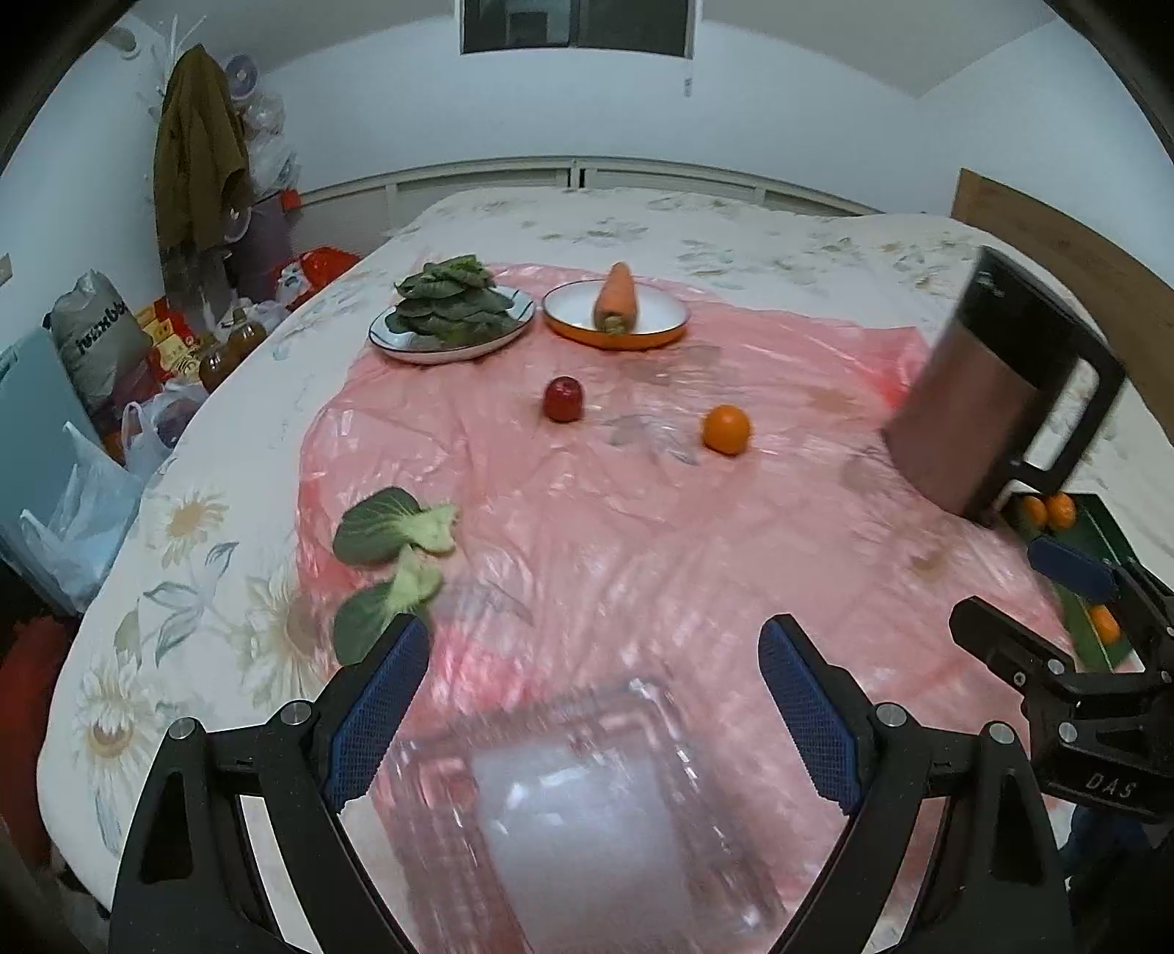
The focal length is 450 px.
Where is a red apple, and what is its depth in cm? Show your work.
Location: (563, 398)
Endpoints: (562, 376), (562, 423)
Apparent size = 423 − 376 = 47 px
Real size ≈ 3.7 cm
Distance from the camera = focal length × real size ÷ apparent size = 450 × 3.7 ÷ 47 = 35.4 cm
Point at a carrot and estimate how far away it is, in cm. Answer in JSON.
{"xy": [617, 305], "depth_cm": 43.5}
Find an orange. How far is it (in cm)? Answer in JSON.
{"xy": [727, 430], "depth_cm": 33.8}
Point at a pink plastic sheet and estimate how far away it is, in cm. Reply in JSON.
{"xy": [588, 529], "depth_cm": 28.4}
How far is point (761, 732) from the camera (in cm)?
19.2
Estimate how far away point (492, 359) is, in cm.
42.5
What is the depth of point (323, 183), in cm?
138.4
